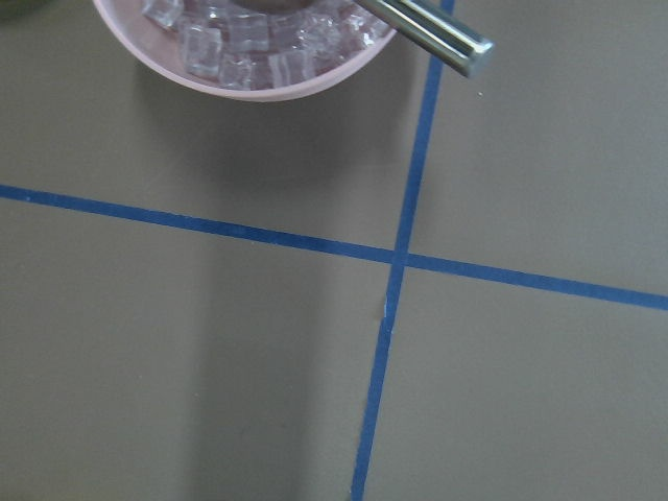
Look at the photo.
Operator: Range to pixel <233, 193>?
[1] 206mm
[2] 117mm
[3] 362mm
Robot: [3] 362mm
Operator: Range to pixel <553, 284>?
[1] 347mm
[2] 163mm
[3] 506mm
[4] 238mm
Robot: [1] 347mm
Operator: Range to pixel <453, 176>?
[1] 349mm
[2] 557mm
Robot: [1] 349mm
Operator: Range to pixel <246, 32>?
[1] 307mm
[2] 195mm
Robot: [1] 307mm
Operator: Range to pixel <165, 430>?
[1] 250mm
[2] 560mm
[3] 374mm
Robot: [3] 374mm
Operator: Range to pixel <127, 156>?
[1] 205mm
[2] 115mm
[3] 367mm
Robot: [3] 367mm
